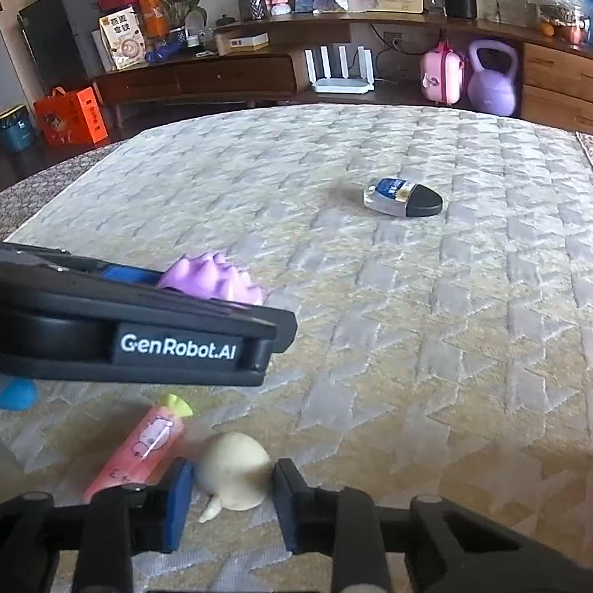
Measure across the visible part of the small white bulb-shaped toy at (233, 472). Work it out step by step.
True size: about 2.7 cm
Edges: (229, 431), (238, 510)
Size in the image = sqrt((238 - 229)^2 + (510 - 431)^2) = 80 px
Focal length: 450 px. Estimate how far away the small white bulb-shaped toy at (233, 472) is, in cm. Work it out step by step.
Distance from the camera = focal length * true size / size in the image = 450 * 2.7 / 80 = 15.2 cm
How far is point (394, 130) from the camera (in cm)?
37.4
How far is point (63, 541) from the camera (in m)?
0.09
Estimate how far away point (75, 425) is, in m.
0.21
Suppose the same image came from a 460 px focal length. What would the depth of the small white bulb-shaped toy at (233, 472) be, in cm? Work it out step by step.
Distance from the camera = focal length * true size / size in the image = 460 * 2.7 / 80 = 15.5 cm
